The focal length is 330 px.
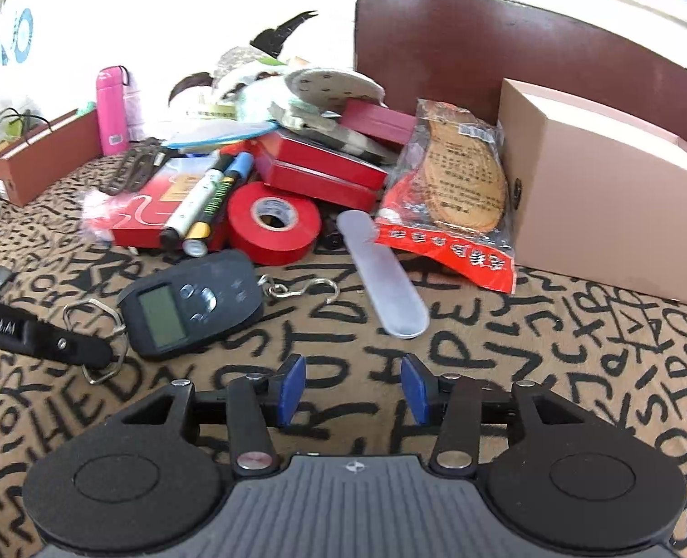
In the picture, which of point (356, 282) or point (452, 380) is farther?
point (356, 282)

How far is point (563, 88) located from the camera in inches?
13.12

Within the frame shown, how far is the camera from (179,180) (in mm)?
290

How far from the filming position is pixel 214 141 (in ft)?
0.76

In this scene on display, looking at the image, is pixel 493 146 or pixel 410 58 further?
pixel 410 58

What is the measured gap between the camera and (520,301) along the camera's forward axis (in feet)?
0.68

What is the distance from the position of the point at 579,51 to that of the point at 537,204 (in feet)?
1.05

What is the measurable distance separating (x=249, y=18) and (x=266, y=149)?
0.36m

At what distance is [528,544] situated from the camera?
3.3 cm

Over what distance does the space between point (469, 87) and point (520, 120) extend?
0.19m

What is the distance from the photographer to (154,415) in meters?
0.07

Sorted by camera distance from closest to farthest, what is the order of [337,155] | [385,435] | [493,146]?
[385,435], [337,155], [493,146]

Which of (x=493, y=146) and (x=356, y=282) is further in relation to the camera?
(x=493, y=146)

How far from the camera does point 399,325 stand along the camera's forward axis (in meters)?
0.20

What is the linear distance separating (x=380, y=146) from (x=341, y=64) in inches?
9.28

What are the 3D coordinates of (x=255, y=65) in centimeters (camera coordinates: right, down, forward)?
(-9.5, -22.6, 30.0)

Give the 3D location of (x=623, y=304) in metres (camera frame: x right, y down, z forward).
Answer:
(0.222, 0.020, 0.201)

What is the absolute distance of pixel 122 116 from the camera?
543mm

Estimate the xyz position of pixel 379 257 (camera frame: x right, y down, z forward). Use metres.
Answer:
(0.026, -0.015, 0.239)

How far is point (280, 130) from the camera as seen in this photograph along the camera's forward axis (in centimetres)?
26.1

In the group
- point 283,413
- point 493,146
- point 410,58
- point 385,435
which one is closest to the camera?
point 283,413

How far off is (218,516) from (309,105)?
0.32 meters

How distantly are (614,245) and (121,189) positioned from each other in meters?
0.45
